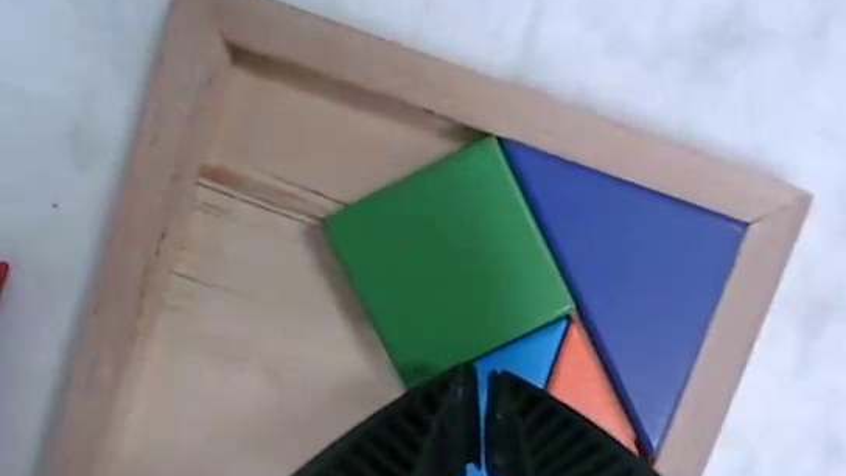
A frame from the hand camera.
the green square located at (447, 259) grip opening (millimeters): 34
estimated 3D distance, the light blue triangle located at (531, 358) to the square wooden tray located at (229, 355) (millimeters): 58
